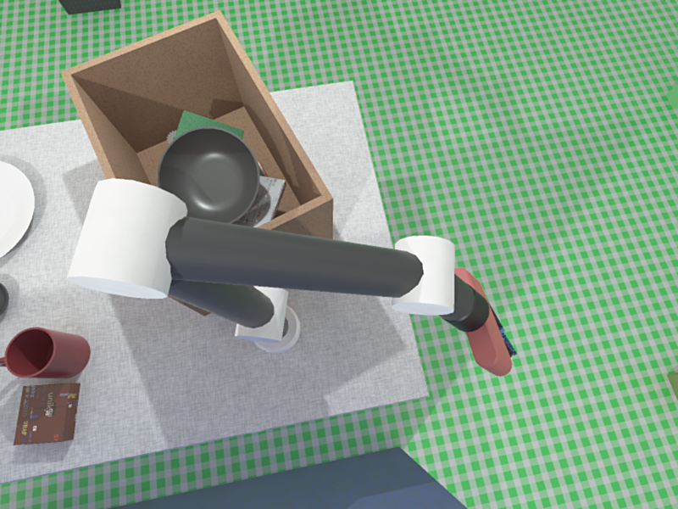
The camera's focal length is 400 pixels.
i need the depth for the box at x=47, y=413
[millimetres] 638
So how far away from us is the mug at x=40, y=350 in this picture? [millimetres] 672
Depth to the bowl at x=210, y=174, please. [millimetres] 680
Find the real distance, not the image one, between the surface at x=268, y=48 and the box at x=47, y=413. [millimetres] 1531
the depth at the surface at x=242, y=354? [millimetres] 700
Which is the closer of the two, the surface at x=405, y=476 or the surface at x=268, y=48? surface at x=405, y=476
the depth at the surface at x=87, y=190? [millimetres] 790
Can you tell me whether the surface at x=501, y=390 or the surface at x=247, y=240 is closer to the camera? surface at x=247, y=240
